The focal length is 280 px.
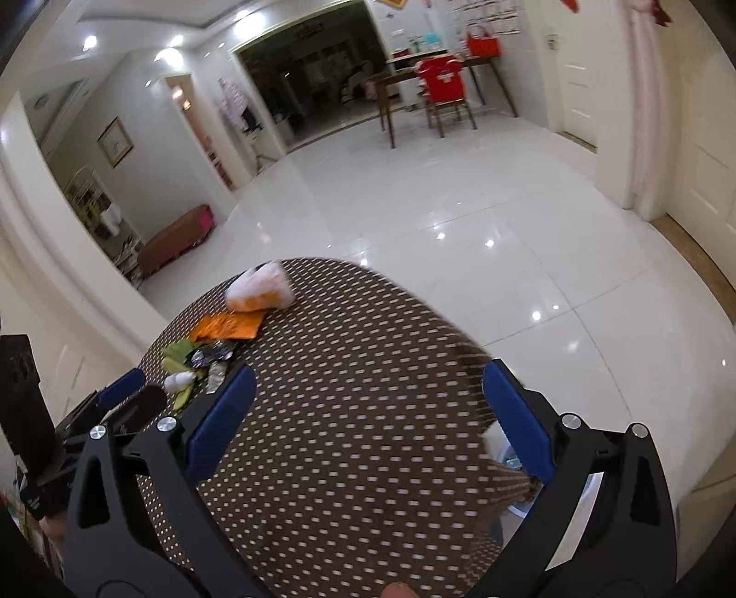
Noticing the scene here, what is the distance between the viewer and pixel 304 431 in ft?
0.717

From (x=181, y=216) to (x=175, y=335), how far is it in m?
3.178

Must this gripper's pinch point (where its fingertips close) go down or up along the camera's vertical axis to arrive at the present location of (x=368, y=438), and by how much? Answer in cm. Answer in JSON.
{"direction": "down", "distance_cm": 8.2}

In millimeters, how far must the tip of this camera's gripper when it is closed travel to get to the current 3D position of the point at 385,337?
131

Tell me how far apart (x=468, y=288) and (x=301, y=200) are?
1841mm

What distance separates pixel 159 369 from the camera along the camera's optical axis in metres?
0.357

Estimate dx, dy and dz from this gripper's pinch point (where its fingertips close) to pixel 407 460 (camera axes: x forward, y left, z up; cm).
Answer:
(4.5, -2.7, -9.0)

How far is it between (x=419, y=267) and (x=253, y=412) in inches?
47.03

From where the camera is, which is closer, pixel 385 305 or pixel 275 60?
pixel 385 305

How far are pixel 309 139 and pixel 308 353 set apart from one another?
4673mm

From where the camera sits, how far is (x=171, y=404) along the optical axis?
29.2cm

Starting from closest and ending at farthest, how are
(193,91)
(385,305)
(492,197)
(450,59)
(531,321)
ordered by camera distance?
(385,305), (531,321), (492,197), (450,59), (193,91)

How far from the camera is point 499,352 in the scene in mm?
929

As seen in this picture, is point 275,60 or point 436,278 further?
point 275,60

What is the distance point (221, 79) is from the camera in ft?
9.612

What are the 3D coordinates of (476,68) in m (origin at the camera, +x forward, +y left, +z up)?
(2.541, -1.323, 2.641)

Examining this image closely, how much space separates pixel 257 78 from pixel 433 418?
5.211 metres

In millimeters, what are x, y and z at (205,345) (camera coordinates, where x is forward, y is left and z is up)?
(311, 205, -77)

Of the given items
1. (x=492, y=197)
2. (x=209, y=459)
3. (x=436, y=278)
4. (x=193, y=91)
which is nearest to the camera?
(x=209, y=459)

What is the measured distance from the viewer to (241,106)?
320.5cm

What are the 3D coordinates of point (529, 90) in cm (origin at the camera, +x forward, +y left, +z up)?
(193.1, -154.9, 187.5)

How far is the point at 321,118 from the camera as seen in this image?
4.599 m

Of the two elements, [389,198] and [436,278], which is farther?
[389,198]

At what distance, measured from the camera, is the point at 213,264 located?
7.448 ft

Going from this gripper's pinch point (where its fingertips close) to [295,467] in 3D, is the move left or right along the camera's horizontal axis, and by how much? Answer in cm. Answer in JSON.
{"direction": "left", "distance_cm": 6.2}

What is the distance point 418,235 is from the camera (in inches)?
60.60

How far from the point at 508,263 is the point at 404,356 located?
1128 mm
